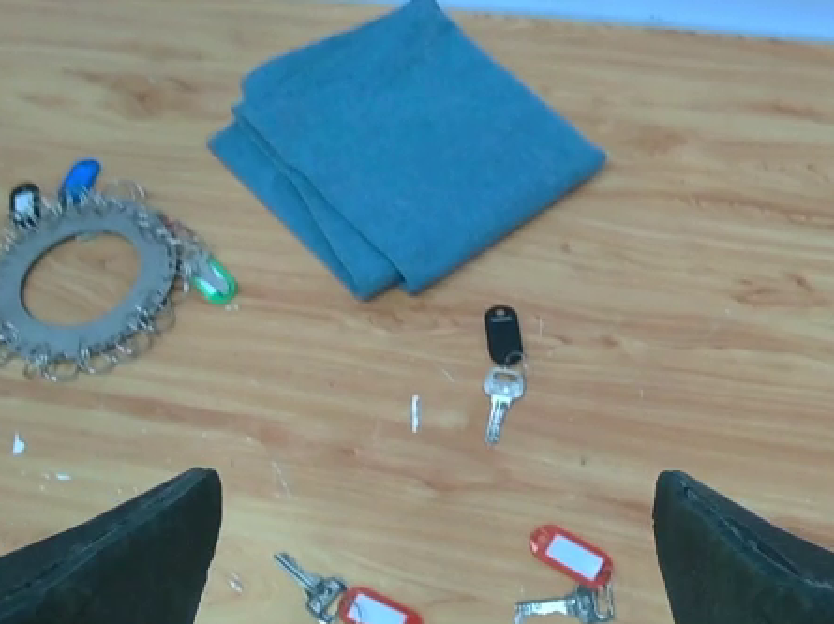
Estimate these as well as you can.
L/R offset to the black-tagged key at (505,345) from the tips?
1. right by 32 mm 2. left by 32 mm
1

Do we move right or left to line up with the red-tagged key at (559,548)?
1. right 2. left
1

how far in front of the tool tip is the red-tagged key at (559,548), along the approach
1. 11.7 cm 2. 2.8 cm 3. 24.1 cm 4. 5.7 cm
1

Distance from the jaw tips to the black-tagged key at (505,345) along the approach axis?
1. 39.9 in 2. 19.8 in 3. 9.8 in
3

